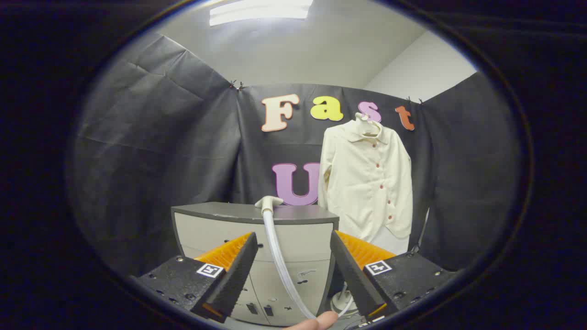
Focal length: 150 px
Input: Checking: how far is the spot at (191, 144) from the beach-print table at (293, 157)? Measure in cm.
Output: not found
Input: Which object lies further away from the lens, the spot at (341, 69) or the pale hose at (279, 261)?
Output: the spot at (341, 69)
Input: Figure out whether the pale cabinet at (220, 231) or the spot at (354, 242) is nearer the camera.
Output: the spot at (354, 242)
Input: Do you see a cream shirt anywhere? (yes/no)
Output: yes
